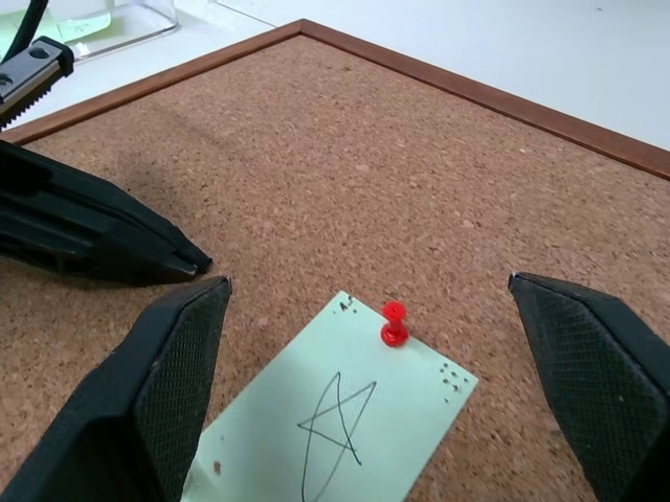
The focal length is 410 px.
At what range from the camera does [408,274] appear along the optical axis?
0.463 ft

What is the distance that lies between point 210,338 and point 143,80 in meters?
0.218

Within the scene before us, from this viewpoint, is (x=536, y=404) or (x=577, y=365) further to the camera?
(x=536, y=404)

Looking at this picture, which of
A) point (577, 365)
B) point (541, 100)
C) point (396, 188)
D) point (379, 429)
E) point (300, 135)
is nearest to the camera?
point (577, 365)

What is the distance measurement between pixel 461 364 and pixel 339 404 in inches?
1.46

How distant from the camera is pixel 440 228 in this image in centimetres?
15.5

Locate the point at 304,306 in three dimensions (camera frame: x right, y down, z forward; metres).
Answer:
(-0.009, 0.019, 0.134)

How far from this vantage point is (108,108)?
22.9 cm

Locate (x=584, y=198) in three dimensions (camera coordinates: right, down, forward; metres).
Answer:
(0.102, -0.021, 0.164)

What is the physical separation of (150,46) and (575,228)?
33.0 cm

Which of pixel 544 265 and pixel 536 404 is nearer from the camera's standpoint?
pixel 536 404

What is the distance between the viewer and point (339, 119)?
0.210 metres

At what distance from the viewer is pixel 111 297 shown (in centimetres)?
14.0

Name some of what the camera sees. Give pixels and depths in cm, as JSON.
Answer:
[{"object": "red pushpin", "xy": [395, 323], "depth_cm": 11.8}]

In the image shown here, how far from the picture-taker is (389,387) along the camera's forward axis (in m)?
0.114

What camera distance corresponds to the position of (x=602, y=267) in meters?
0.140

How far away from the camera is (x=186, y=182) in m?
0.182

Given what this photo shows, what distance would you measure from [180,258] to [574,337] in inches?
4.61
